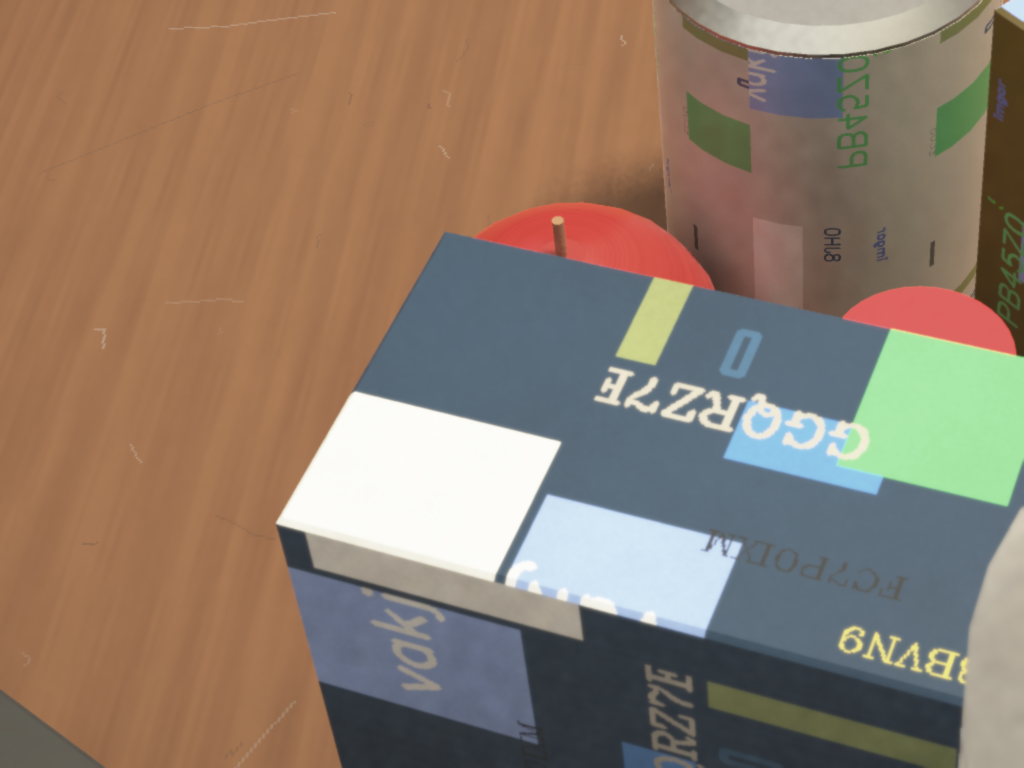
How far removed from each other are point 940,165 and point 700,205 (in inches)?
2.10

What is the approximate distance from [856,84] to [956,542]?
18.4 centimetres

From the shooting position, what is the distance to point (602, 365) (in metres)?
0.342

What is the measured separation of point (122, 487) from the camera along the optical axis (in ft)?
1.827

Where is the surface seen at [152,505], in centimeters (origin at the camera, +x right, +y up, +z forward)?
(-8.3, -2.8, 55.2)

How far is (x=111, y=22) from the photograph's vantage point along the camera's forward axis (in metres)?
0.673

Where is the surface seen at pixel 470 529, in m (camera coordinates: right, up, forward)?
(-0.006, -0.020, 0.324)

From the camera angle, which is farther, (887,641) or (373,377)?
(373,377)

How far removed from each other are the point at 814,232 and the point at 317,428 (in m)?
0.130

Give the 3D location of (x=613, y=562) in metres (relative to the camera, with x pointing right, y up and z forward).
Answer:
(0.014, -0.024, 0.318)

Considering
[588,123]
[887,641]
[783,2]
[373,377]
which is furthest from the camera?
[588,123]

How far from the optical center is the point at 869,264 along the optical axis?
0.519 meters

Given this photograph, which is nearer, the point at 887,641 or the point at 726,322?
the point at 887,641

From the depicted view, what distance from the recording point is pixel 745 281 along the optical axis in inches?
20.89

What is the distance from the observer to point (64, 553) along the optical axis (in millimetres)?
545

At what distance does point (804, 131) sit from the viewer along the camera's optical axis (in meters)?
0.490

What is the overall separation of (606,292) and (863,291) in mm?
184

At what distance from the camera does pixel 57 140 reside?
64.2 cm

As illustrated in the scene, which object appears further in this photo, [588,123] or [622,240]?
[588,123]

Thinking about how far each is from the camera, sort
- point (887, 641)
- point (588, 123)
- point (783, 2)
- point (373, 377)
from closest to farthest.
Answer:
point (887, 641) → point (373, 377) → point (783, 2) → point (588, 123)

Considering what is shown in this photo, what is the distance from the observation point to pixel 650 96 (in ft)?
2.069

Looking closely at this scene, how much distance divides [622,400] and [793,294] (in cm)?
19.6

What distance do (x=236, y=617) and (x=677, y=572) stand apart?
0.229m
